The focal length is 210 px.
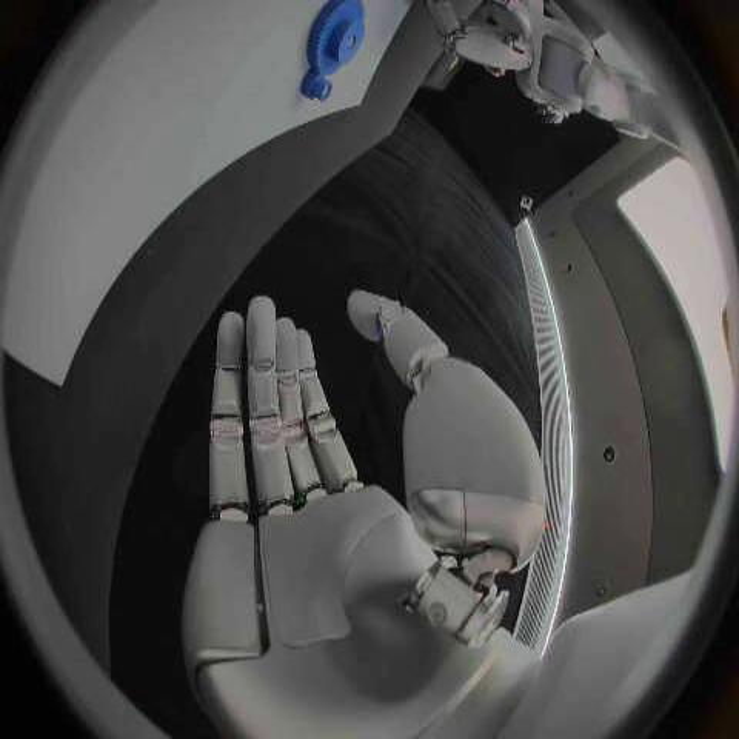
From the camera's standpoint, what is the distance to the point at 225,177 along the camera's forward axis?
0.12 m

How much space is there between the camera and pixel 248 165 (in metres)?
0.13
